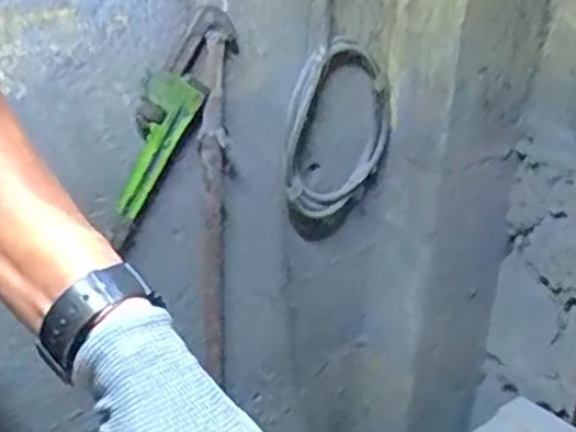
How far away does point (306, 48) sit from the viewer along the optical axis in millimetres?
910

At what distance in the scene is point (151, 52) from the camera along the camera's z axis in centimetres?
79.2

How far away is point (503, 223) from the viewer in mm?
1170

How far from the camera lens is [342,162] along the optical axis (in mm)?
1024

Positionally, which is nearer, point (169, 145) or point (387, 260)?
point (169, 145)

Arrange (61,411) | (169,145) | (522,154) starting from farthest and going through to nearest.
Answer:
(522,154), (61,411), (169,145)

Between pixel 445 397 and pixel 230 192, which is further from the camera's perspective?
pixel 445 397

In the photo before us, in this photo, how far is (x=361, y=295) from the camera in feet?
3.840

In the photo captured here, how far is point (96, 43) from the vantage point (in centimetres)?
75.8

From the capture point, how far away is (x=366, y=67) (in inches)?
39.05

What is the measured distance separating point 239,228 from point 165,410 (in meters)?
0.646

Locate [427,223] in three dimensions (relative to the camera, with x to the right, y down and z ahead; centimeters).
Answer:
(20.0, 1.0, 110.5)

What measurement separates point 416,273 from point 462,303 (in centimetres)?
14.1

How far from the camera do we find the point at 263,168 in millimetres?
936

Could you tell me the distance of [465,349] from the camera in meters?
1.254

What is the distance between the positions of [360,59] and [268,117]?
0.158 metres

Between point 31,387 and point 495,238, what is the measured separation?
2.285 ft

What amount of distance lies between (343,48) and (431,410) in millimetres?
645

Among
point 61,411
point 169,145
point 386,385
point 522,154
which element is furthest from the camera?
point 386,385

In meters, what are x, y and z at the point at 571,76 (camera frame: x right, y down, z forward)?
(0.390, -0.193, 1.054)

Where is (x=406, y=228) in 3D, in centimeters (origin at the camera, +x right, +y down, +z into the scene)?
(17.1, 1.8, 111.4)

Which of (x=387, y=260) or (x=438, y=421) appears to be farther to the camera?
(x=438, y=421)

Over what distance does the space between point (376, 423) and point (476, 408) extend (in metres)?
0.175
